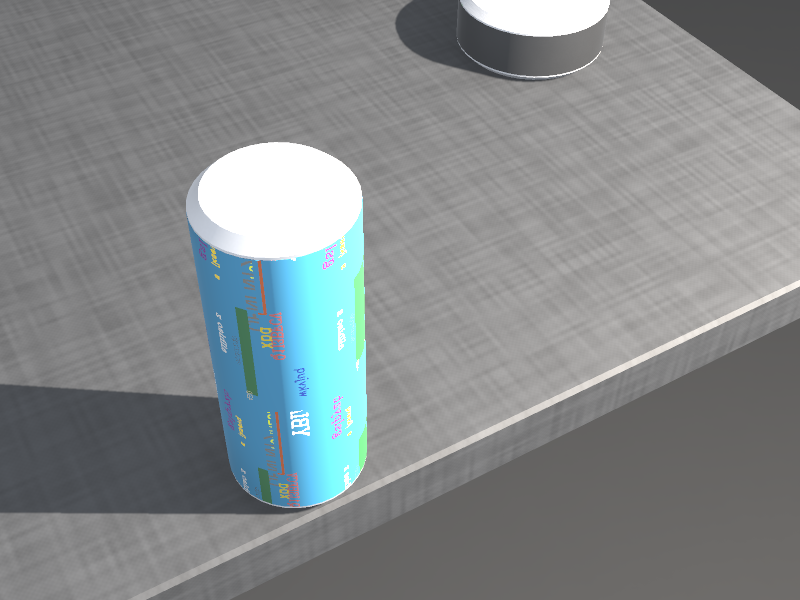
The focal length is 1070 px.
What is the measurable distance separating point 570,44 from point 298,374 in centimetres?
31.7

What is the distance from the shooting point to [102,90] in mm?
587

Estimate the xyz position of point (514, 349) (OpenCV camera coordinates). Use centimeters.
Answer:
(4.9, 2.1, 45.5)

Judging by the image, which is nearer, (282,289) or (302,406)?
(282,289)

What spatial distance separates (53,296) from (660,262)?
0.276 m

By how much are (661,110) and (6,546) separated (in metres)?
0.394

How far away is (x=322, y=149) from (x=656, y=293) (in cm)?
18.7

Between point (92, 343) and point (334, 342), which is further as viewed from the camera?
point (92, 343)

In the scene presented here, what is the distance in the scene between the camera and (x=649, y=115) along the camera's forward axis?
57.6 centimetres

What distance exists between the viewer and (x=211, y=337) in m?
0.346

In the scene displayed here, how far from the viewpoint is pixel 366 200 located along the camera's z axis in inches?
20.60

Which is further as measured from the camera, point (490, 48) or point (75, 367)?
point (490, 48)

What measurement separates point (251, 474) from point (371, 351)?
0.090 meters

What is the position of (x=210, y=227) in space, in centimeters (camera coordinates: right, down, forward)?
(-5.5, -2.1, 30.8)

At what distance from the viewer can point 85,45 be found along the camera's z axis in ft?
2.029

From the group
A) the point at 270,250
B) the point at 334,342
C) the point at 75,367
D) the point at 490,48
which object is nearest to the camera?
the point at 270,250

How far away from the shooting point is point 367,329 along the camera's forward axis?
46.2cm

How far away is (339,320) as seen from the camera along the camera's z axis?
33.4cm

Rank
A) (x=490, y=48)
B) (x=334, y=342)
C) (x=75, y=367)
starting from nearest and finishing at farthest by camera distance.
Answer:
(x=334, y=342) < (x=75, y=367) < (x=490, y=48)

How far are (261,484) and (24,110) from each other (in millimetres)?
294

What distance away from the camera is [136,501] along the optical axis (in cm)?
39.9

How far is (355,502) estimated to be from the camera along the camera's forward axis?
405mm

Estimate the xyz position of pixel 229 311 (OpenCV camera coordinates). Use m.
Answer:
(-0.052, 0.004, 0.324)
